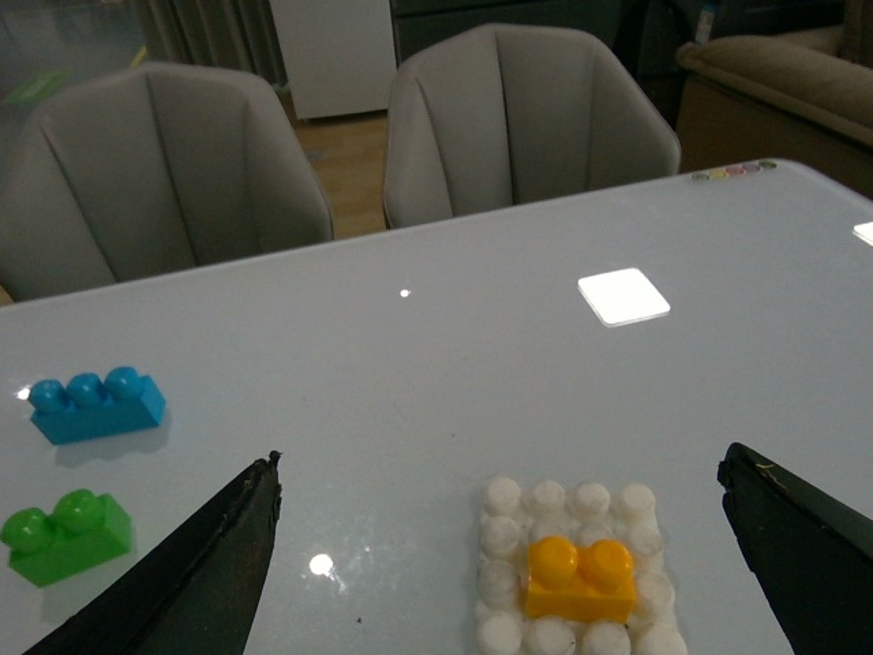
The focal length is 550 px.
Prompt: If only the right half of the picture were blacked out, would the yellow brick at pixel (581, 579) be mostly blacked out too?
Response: yes

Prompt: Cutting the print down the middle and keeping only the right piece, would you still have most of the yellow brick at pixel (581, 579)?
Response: yes

